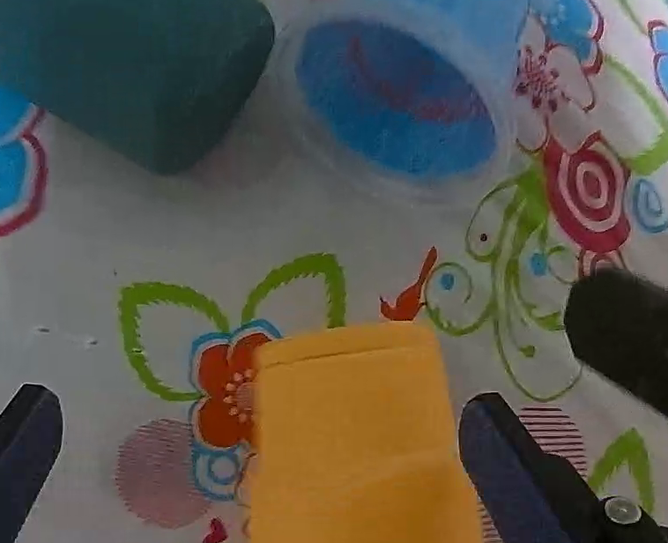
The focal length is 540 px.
Operator: distance from camera to the orange cup at (362, 463), in inches? Use a full sentence.
Robot: Judging by eye, the orange cup at (362, 463) is 5.5 in from the camera.
Operator: I wonder if the blue cup at (410, 66) is further away from the camera than the point at (108, 403).
Robot: Yep
Operator: The point at (436, 287) vs the dark teal cup at (102, 32): is the first one farther from the camera?
Robot: Yep
